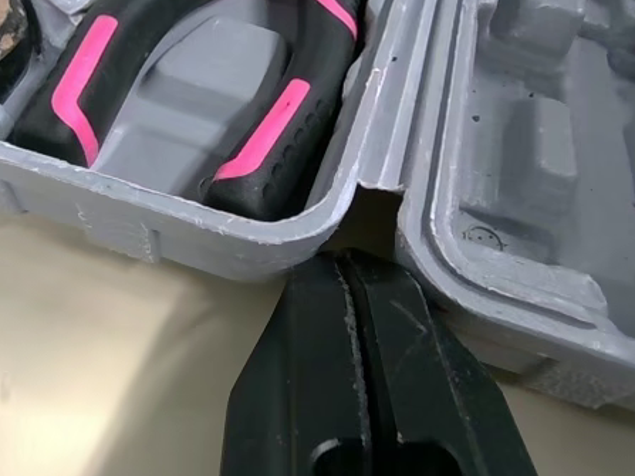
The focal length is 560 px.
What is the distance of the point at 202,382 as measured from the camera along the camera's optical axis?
3.59 inches

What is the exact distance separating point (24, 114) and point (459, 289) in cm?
7.3

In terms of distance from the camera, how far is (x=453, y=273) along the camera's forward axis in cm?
7.8

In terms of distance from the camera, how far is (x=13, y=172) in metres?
0.078

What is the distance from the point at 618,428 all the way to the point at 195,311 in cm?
7.6

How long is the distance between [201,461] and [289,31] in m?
0.095

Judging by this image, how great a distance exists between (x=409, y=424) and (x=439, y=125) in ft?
0.178

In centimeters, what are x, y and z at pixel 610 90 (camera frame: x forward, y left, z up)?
(14.2, -7.4, 3.7)

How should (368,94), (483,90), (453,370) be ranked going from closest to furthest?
(453,370) < (368,94) < (483,90)

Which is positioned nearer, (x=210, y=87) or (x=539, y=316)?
(x=539, y=316)

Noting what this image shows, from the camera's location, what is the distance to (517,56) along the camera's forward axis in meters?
0.140

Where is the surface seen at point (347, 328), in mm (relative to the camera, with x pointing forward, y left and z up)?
(72, -4, -12)

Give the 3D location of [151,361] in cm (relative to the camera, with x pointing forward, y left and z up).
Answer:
(9.2, 2.7, -2.1)

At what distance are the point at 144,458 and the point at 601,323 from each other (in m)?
0.069

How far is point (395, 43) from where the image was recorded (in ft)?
0.356

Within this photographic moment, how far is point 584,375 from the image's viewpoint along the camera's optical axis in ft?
0.269

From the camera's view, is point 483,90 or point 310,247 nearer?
point 310,247

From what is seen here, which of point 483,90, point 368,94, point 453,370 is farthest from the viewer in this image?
point 483,90

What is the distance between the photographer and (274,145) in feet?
0.294

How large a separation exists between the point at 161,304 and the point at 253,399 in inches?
1.57

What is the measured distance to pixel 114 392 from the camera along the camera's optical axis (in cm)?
8.8

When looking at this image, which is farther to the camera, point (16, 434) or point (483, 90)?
point (483, 90)

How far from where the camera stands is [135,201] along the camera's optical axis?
76 mm
